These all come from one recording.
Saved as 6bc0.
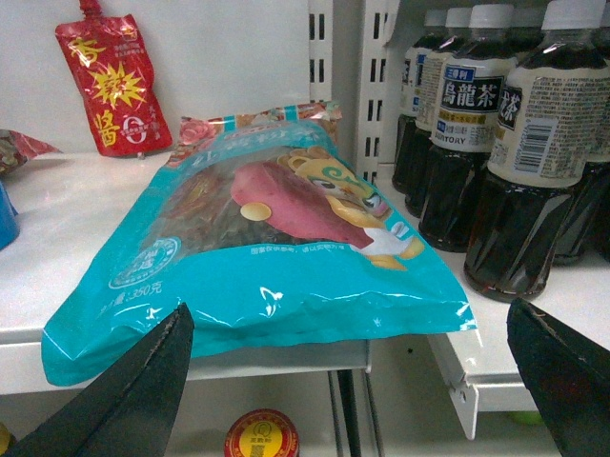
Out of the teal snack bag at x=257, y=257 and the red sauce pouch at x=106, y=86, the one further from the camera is the red sauce pouch.
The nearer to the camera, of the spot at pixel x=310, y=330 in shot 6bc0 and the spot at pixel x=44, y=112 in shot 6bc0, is the spot at pixel x=310, y=330 in shot 6bc0.
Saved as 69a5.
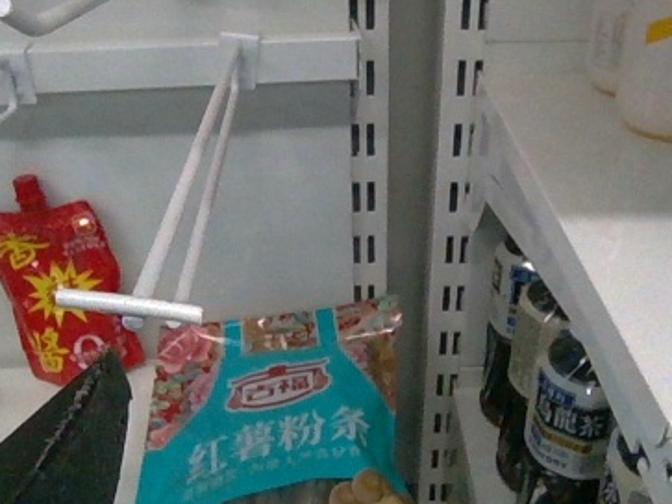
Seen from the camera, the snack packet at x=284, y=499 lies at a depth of 45.3 cm.
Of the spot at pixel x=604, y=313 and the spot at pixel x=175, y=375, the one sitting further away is the spot at pixel x=175, y=375.
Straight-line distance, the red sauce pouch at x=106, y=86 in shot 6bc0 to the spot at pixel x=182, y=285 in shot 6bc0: 37.0 cm.
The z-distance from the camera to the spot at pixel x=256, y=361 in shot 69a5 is 58.9 cm.
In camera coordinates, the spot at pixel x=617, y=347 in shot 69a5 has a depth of 27.8 cm.
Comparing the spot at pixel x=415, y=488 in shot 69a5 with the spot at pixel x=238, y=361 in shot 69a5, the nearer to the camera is the spot at pixel x=238, y=361 in shot 69a5.
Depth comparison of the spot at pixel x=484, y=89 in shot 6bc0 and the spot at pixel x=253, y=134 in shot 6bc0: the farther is the spot at pixel x=253, y=134 in shot 6bc0.
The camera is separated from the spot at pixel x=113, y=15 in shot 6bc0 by 43.0 cm.
